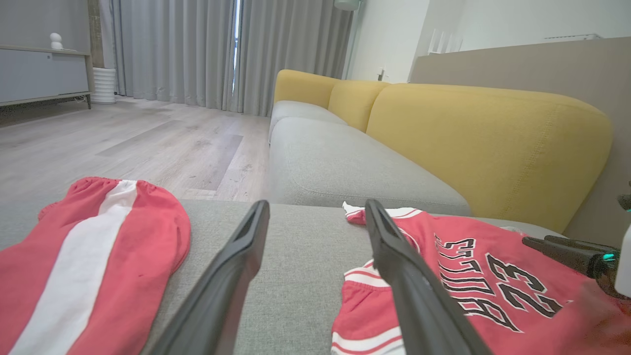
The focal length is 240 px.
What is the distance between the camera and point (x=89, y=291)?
16.7 centimeters

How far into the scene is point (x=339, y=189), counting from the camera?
60.7 centimeters

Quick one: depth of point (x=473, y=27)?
152.9 centimeters

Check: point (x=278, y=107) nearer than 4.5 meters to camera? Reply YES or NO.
YES

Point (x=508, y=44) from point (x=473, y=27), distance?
37.0 centimeters

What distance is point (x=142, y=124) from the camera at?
201.8 centimeters

